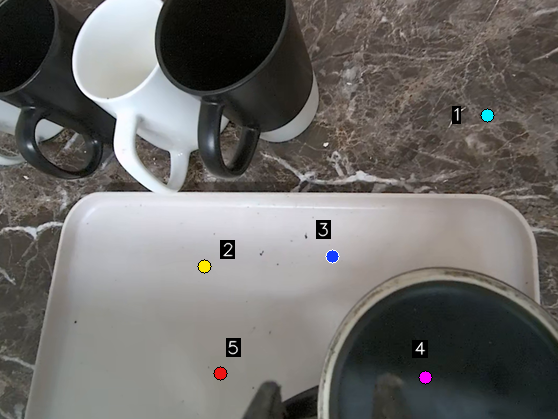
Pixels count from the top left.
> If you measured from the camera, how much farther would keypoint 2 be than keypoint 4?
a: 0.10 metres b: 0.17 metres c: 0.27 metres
b
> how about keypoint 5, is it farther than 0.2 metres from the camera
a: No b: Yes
b
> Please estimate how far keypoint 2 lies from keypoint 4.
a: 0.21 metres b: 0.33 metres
a
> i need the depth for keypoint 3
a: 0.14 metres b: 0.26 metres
b
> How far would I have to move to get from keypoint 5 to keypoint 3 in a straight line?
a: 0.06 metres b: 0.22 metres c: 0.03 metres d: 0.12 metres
d
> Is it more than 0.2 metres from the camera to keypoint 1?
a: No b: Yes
b
